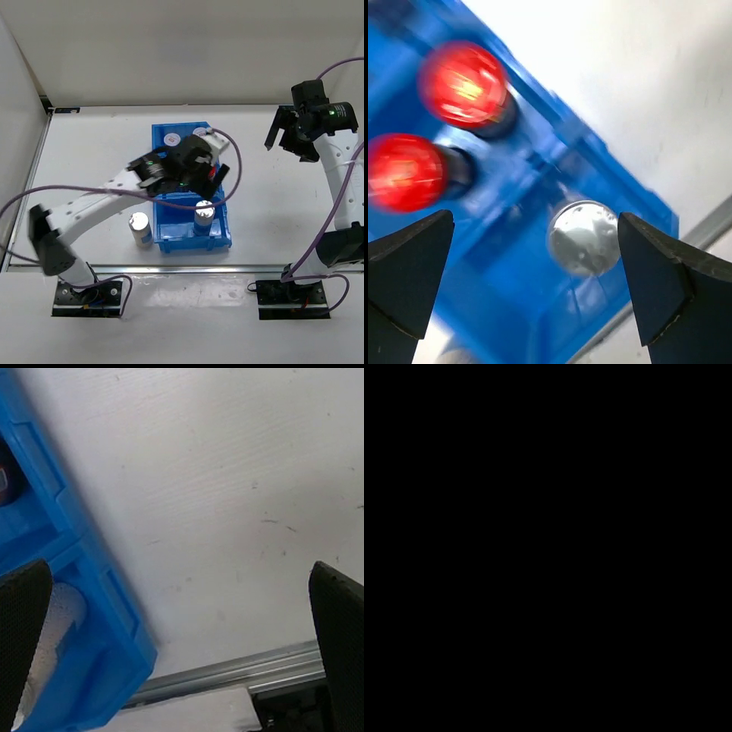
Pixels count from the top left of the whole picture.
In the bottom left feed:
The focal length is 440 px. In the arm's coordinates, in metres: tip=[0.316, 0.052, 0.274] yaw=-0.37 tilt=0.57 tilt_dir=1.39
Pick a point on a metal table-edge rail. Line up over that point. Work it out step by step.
Metal table-edge rail: at (286, 661)
Spot straight below the gripper: (224, 447)
Offset right in the image ≈ 0.074 m
Offset up in the image ≈ -0.231 m
Image right, in the arm's axes = (cos(yaw), sin(yaw)) = (cos(-0.37), sin(-0.37)) = (0.932, -0.362)
Image up, in the arm's axes = (-sin(yaw), cos(yaw)) = (0.362, 0.932)
Move = offset right × image right + offset up × image up = 0.074 × (0.932, -0.362) + (-0.231) × (0.362, 0.932) = (-0.015, -0.242) m
Target = tip + move = (0.316, 0.052) + (-0.015, -0.242) = (0.301, -0.190) m
Length of the move = √((-0.015)² + (-0.242)²) = 0.242 m
Already lined up (within 0.02 m)? 0.242 ≥ 0.02, so no
